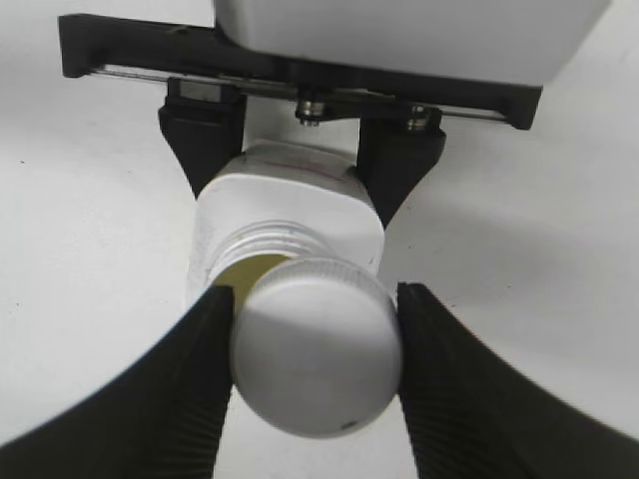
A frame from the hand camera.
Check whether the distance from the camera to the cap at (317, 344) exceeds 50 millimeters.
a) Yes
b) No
a)
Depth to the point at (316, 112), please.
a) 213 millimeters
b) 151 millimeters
b)
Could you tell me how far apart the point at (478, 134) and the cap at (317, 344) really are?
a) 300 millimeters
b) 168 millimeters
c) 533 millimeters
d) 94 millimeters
b)
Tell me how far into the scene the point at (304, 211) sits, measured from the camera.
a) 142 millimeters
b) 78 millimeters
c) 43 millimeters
a)
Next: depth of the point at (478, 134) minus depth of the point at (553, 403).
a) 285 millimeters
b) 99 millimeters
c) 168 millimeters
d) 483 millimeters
c)
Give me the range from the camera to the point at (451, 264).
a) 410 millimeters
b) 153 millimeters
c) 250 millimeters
c)
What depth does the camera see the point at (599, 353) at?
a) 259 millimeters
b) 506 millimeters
a)
